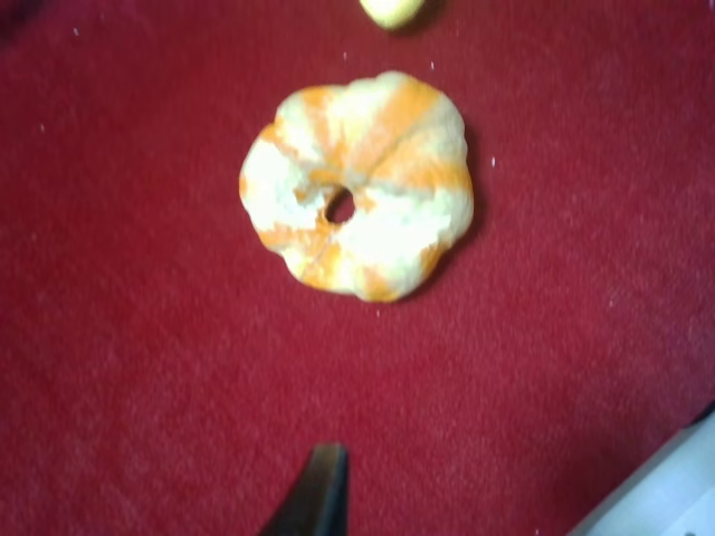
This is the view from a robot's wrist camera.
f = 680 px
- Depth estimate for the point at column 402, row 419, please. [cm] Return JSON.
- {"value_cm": 31.1}
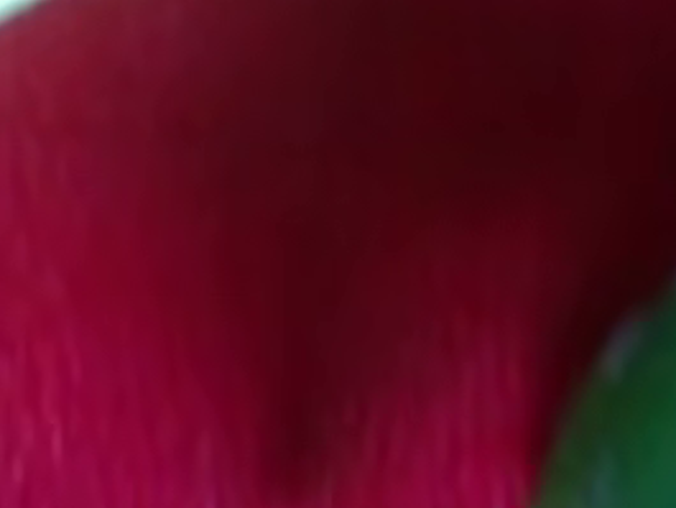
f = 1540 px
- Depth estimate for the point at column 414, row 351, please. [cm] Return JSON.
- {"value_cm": 14.6}
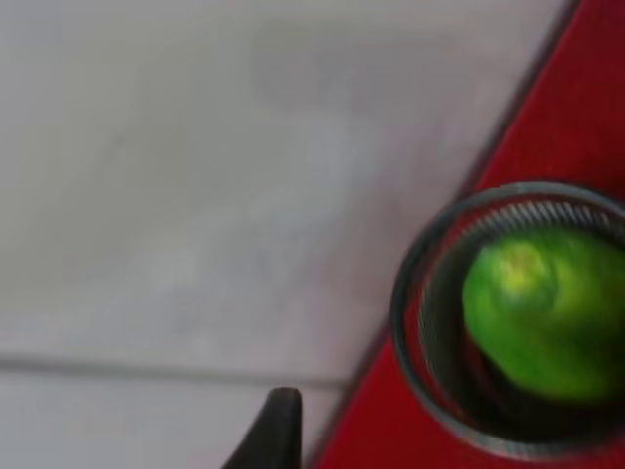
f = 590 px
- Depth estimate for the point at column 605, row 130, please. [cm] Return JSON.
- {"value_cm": 24.9}
